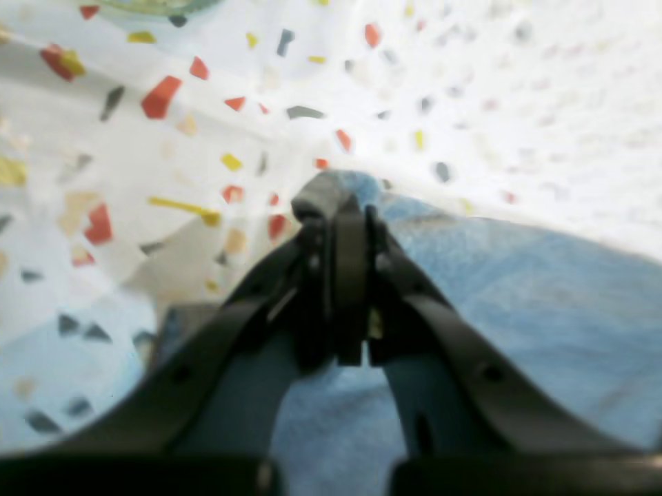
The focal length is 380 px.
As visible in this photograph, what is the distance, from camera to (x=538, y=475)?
3.8 cm

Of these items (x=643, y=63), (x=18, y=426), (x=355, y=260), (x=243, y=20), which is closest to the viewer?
(x=355, y=260)

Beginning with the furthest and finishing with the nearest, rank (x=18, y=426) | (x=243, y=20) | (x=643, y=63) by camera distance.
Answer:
(x=643, y=63)
(x=243, y=20)
(x=18, y=426)

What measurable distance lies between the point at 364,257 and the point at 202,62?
0.426 feet

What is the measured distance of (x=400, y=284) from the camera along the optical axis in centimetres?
8.9

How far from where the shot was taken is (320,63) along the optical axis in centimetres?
19.5

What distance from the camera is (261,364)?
79mm

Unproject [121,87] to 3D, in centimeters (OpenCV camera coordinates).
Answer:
(-8.7, -6.6, 15.7)

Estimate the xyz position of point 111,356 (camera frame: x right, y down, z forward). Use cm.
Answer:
(-8.9, 4.4, 15.4)

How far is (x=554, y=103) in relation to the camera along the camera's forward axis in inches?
10.35

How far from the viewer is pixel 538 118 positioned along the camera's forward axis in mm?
256

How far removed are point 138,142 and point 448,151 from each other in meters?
0.166

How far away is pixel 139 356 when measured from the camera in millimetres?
158

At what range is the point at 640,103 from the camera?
30.9 cm

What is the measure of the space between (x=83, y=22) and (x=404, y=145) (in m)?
0.158

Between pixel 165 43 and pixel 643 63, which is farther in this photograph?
pixel 643 63

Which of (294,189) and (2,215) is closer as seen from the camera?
(2,215)

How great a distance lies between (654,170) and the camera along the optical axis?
31.6 cm

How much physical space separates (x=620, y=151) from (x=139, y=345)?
0.364 metres

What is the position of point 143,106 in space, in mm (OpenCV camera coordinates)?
(-79, -60, 160)

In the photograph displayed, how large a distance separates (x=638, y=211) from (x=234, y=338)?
36.3 centimetres

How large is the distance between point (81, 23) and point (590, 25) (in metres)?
0.338

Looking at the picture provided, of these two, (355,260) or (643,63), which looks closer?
(355,260)
